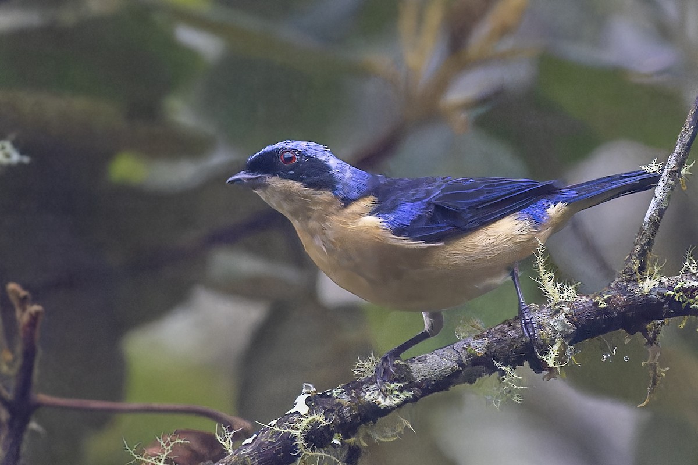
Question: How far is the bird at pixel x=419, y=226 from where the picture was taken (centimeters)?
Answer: around 23.0 cm

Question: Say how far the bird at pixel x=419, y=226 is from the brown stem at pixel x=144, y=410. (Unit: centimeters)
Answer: around 12.2 cm

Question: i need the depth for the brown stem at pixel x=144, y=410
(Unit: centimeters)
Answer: around 27.0 cm

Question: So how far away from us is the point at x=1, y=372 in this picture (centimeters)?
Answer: around 27.5 cm

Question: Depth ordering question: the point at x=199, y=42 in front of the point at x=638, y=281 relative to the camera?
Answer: no

